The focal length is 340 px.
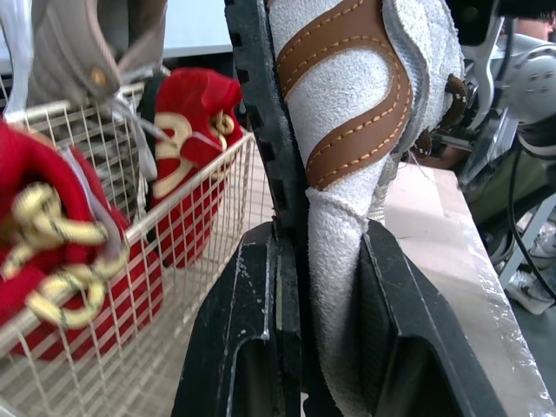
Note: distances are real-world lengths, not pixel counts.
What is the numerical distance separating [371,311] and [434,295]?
0.038ft

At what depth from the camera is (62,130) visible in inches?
8.18

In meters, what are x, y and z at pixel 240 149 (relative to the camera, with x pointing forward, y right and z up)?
(0.297, -0.035, 0.050)

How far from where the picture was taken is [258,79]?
80 mm

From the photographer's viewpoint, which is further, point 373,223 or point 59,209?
point 59,209

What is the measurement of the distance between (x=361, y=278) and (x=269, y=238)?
0.072 feet

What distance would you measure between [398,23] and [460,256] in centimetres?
43.8

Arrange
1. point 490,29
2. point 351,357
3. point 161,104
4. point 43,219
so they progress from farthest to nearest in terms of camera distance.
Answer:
1. point 161,104
2. point 490,29
3. point 43,219
4. point 351,357

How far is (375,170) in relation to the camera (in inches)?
2.77

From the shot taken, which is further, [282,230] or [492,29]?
[492,29]

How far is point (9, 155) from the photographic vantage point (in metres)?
0.102

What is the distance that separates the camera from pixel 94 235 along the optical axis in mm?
120

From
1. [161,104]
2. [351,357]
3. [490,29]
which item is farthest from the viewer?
[161,104]

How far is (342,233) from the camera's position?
0.067 metres

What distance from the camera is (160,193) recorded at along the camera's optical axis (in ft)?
0.895

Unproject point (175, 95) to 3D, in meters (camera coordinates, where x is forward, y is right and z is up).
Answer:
(0.254, -0.078, 0.083)

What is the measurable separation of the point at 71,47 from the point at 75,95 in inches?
1.05

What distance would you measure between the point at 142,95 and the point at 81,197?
0.545 ft

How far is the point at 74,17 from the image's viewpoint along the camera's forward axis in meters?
0.192

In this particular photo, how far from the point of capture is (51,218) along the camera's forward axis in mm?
113

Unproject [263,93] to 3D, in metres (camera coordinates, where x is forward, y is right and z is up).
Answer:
(0.080, -0.004, 0.027)

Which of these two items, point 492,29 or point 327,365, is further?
point 492,29

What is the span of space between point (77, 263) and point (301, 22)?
111 millimetres
